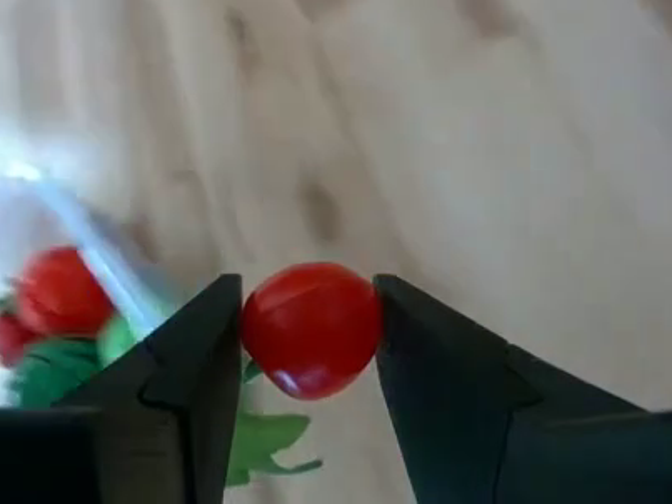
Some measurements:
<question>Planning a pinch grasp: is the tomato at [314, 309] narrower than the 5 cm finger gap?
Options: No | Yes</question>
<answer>Yes</answer>
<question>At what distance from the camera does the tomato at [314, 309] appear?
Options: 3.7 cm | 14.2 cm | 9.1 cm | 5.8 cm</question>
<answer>9.1 cm</answer>
